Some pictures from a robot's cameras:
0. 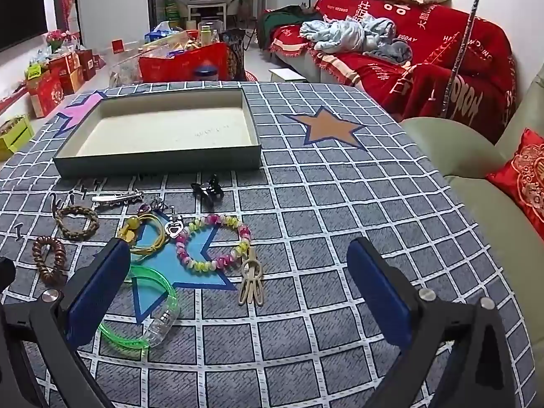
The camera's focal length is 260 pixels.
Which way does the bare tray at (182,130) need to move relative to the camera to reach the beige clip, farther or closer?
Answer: Closer.
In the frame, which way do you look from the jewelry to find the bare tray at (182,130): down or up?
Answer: Up.
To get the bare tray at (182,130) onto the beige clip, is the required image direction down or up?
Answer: Down.
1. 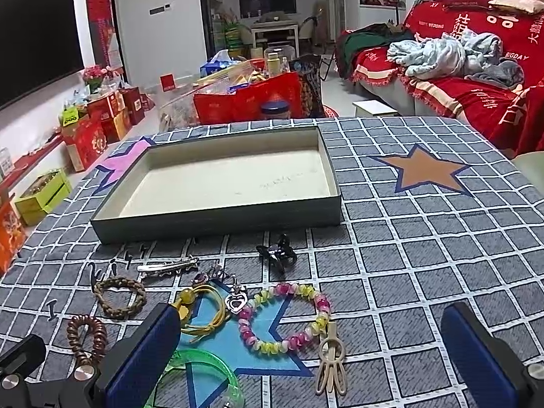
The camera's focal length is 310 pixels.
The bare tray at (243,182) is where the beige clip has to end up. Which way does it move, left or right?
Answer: Left.
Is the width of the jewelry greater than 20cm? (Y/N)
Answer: N.
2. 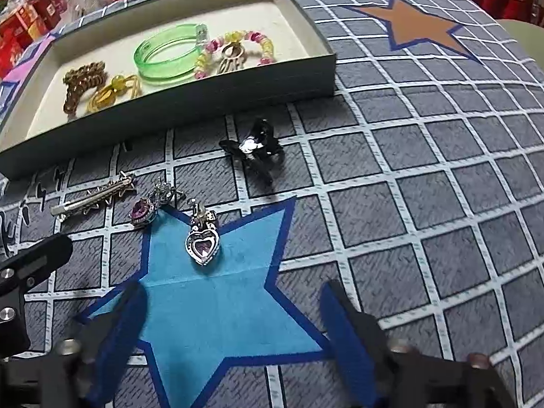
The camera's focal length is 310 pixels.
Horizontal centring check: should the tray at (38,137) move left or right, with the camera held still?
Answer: Right.
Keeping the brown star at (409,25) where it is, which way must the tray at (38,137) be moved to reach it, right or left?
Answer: Right.
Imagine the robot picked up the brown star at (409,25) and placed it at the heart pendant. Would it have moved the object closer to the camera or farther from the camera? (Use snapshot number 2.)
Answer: Closer.
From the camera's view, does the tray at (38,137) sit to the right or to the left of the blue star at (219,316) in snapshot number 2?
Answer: Left.
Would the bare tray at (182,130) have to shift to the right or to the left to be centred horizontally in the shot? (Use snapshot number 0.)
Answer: Right.
